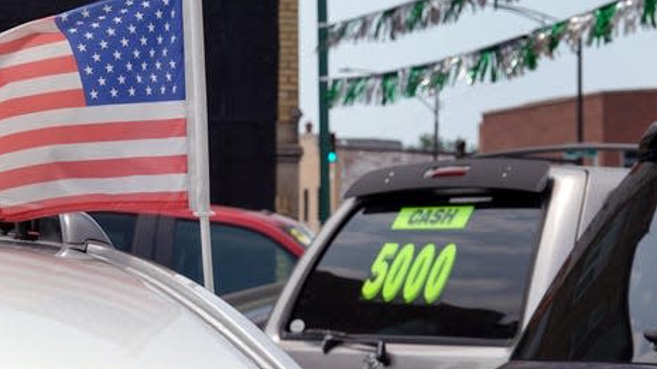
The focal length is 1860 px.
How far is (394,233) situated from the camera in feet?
23.0

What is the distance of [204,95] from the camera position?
20.2 ft

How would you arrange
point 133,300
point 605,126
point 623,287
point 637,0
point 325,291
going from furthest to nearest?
point 605,126
point 637,0
point 325,291
point 623,287
point 133,300

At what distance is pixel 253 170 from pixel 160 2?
61.7 ft

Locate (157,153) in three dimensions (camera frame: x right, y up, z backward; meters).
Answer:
(-0.57, 0.10, -6.14)

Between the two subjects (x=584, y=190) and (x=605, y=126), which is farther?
(x=605, y=126)

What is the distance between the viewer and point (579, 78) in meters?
65.1

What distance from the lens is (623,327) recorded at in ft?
13.9

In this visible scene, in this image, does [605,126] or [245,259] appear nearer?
[245,259]

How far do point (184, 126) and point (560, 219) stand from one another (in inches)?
54.7

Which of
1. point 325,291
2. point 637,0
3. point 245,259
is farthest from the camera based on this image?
point 637,0

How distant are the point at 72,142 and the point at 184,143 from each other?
0.37 m

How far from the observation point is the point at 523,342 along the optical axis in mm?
4573

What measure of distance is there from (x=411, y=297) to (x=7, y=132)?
1647 mm

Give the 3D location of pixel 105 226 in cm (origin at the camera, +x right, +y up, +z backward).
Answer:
(-137, -26, -1140)

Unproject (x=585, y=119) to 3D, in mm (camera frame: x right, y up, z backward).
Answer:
(10465, 2643, -75983)

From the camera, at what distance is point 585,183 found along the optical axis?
673 centimetres

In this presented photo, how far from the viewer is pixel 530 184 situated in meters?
6.70

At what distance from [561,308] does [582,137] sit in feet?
224

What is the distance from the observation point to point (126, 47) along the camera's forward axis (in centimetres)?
623

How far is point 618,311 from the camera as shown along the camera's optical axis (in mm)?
4275

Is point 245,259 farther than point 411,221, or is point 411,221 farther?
point 245,259

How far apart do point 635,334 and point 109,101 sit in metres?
2.53
